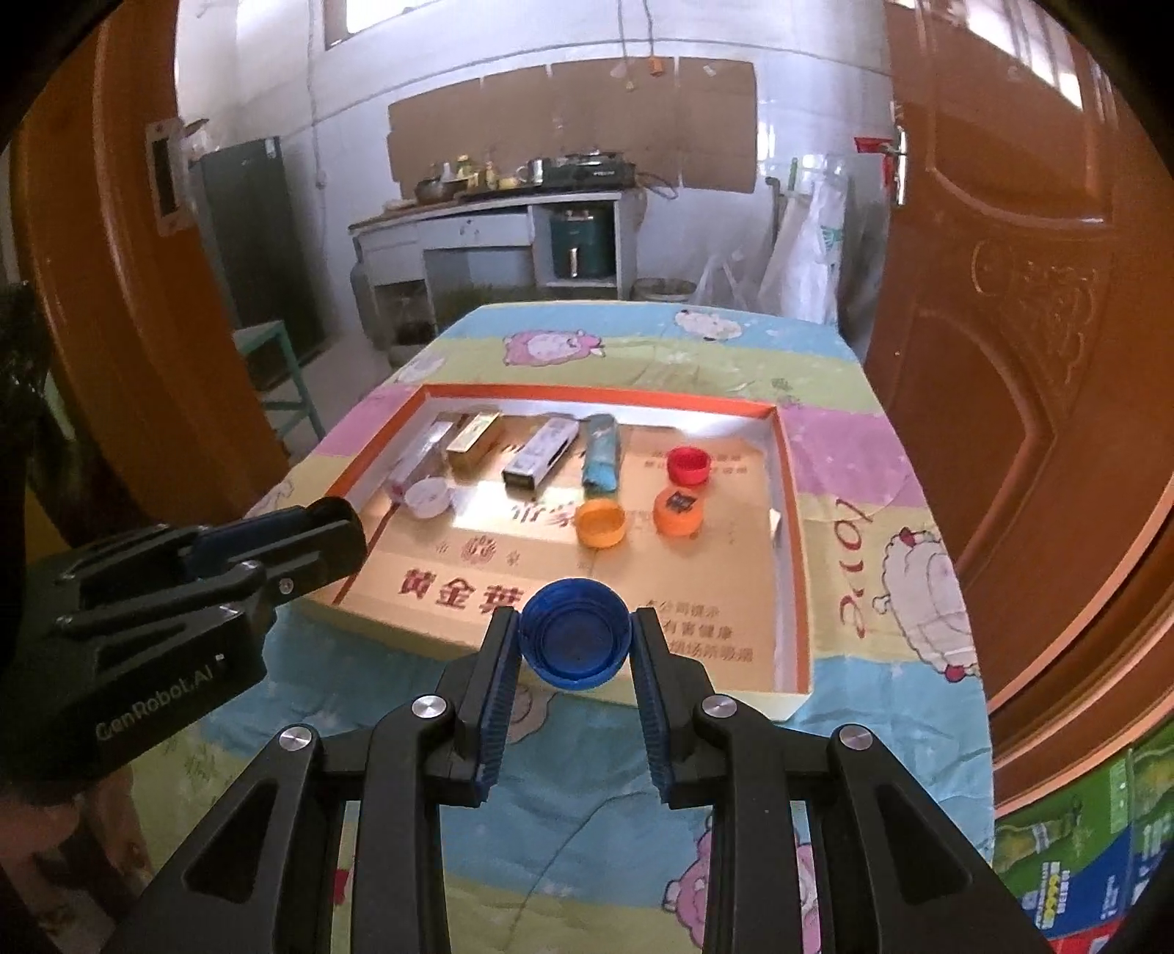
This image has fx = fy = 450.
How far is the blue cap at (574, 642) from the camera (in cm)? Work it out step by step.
Physical span ≈ 3.1 cm
Opposite edges: (574, 577), (574, 691)
Apparent span = 691 − 577 = 114 px
Depth = focal length × physical span ÷ apparent span = 450 × 3.1 ÷ 114 = 12.2 cm
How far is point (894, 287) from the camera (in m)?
0.710
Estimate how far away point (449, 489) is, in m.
0.313
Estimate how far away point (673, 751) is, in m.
0.070
